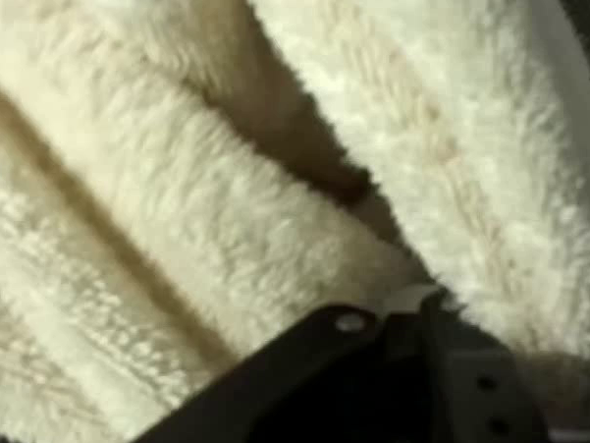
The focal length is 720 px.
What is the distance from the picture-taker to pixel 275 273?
138mm

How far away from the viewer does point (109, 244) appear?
0.146 meters

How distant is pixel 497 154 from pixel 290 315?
0.166 feet

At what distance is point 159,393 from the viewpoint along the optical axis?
142mm

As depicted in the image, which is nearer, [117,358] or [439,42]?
[439,42]

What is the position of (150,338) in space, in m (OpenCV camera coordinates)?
(-0.027, 0.022, 0.142)

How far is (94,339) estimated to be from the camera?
0.466 feet

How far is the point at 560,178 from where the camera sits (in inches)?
4.40

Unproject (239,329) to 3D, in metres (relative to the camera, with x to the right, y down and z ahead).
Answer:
(-0.011, 0.021, 0.142)

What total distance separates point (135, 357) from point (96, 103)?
0.161 ft

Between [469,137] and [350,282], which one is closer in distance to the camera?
[469,137]

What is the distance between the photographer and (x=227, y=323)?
0.143 metres

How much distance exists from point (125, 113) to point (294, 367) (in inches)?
2.40

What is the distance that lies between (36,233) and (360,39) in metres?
0.072

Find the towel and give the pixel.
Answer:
[417, 48]

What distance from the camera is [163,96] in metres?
0.140

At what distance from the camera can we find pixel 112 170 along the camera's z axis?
0.142 m
